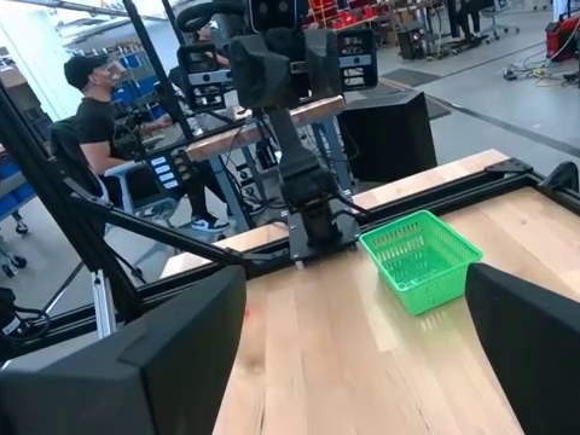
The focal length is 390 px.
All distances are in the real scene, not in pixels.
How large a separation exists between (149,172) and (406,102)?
149.4cm

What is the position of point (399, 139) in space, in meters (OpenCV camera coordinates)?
(0.687, -0.488, 2.381)

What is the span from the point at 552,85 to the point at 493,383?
3.84m

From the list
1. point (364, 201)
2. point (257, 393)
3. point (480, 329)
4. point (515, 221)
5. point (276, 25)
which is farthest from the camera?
point (364, 201)

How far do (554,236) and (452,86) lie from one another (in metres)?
4.21

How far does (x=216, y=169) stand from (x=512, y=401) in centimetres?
184.9

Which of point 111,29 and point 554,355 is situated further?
point 111,29

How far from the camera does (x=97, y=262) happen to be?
65.0cm

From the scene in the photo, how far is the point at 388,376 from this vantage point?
40.7cm

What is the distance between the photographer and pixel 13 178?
11.891 feet

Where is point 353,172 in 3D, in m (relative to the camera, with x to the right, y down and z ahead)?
(0.454, -0.321, 2.729)

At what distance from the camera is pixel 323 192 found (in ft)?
2.03

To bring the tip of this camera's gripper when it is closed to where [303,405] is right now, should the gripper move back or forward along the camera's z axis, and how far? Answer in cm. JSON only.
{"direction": "forward", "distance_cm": 30.8}

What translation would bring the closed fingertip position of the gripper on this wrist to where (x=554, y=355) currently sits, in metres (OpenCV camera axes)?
(0.029, 0.009, -0.039)

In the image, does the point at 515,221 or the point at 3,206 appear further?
the point at 3,206

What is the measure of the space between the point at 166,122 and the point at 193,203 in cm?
43.3

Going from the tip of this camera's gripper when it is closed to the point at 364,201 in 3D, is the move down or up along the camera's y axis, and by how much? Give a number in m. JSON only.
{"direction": "up", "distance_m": 0.051}

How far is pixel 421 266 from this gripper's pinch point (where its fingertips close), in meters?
0.47

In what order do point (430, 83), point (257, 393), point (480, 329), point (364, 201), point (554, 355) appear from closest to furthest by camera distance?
point (554, 355), point (480, 329), point (257, 393), point (364, 201), point (430, 83)

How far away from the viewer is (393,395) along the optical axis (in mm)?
386

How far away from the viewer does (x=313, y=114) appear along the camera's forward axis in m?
1.72

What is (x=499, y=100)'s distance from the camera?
10.881 feet

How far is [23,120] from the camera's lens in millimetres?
565

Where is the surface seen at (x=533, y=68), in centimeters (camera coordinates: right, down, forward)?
(245.1, -150.4, 367.0)

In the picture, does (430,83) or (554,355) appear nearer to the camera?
(554,355)

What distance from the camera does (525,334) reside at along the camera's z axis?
0.08 metres

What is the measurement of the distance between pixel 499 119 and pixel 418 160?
116.1 cm
